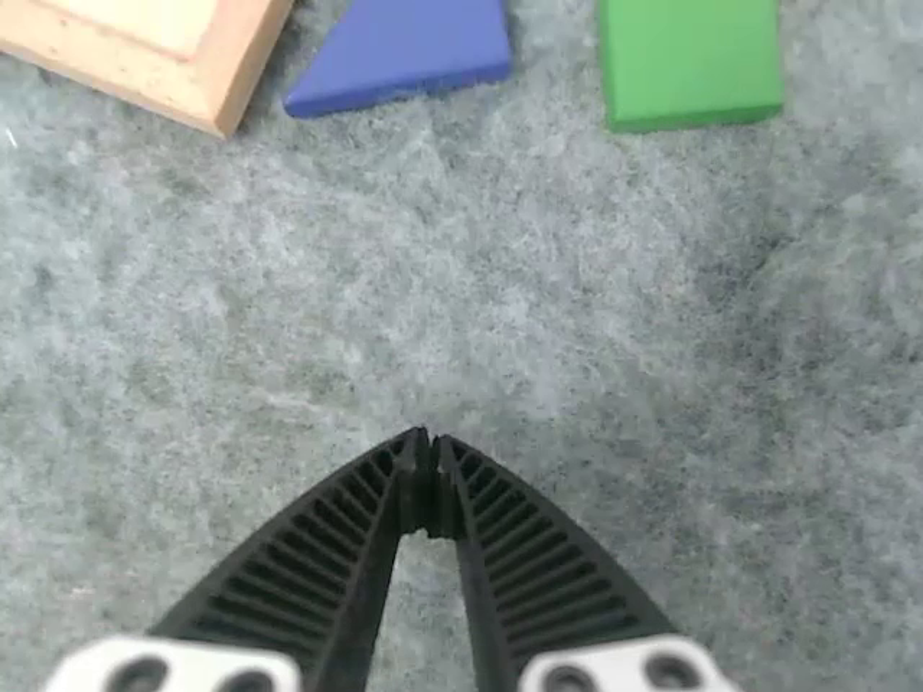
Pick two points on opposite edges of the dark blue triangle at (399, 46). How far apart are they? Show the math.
True size ~ 4.1 cm
Edge pixels: (312, 62), (508, 27)
Apparent size = sqrt((508 - 312)**2 + (62 - 27)**2) = 199 px
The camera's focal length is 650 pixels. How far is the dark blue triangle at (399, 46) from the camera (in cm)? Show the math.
Depth = focal length * true size / apparent size = 650 * 4.1 / 199 = 13.4 cm
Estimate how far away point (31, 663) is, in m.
0.130
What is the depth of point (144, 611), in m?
0.131
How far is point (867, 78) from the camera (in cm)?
14.3
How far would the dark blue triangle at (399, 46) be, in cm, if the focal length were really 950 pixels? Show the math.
Depth = focal length * true size / apparent size = 950 * 4.1 / 199 = 19.6 cm
